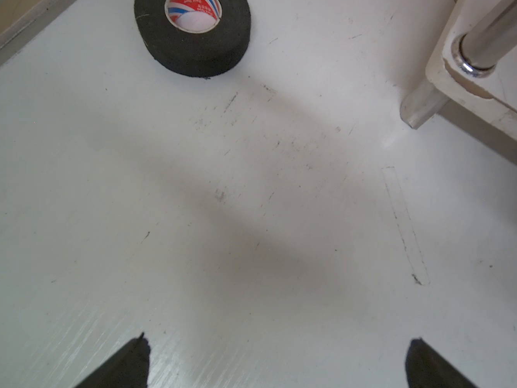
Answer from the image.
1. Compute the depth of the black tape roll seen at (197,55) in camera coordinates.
Looking through the camera, the black tape roll is about 194 mm away.
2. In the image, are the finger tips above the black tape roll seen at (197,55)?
No.
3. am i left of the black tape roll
No.
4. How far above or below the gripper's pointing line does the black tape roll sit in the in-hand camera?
In the wrist view, the vertical jog that puts the tool tip in line with the black tape roll is 95 mm up.
